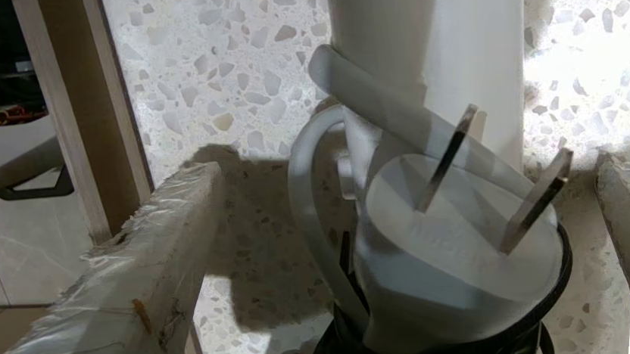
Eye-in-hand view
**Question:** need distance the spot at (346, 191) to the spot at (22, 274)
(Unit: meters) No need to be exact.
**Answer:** 0.99 meters.

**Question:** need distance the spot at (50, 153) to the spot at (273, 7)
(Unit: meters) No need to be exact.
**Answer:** 0.70 meters.

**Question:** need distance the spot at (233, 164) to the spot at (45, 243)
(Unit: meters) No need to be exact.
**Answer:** 0.91 meters.

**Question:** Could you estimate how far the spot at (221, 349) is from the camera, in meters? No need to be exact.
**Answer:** 0.16 meters.

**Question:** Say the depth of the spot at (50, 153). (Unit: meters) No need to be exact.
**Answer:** 0.73 meters.

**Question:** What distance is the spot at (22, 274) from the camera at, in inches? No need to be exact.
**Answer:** 37 inches.

